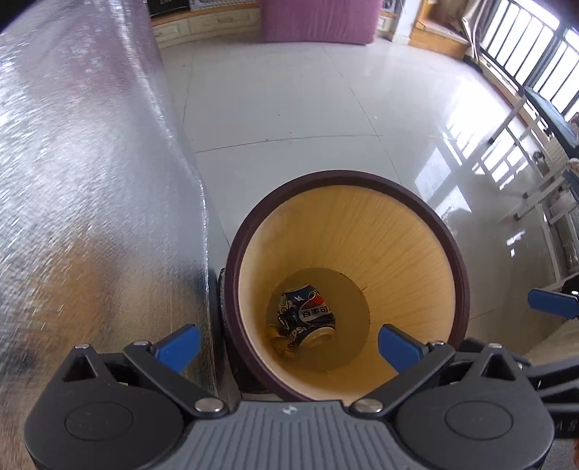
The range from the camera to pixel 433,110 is 44 in.
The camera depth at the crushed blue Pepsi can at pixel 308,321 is 18 in.
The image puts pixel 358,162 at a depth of 37 in.
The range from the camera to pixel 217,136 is 37 in.
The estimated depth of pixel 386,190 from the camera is 11 in.
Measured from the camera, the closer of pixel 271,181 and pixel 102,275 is pixel 102,275.
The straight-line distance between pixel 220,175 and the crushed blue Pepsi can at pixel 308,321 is 26 in.
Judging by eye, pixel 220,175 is 35 in from the camera.
